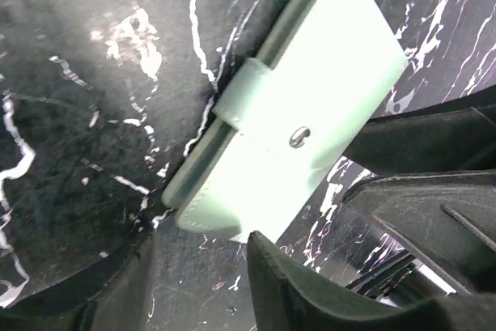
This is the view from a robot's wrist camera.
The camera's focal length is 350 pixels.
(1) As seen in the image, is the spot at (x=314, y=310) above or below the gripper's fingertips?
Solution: In the image, the spot at (x=314, y=310) is below the gripper's fingertips.
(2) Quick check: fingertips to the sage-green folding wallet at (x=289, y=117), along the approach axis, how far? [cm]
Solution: The forward offset of the sage-green folding wallet at (x=289, y=117) from the gripper's fingertips along the gripper's pointing direction is 2.1 cm.
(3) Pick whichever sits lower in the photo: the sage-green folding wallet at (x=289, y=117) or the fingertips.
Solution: The fingertips are lower in the photo.
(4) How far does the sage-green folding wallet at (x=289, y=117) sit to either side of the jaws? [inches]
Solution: The arm's lateral step to align the jaws with the sage-green folding wallet at (x=289, y=117) is 1.3 in to the right.
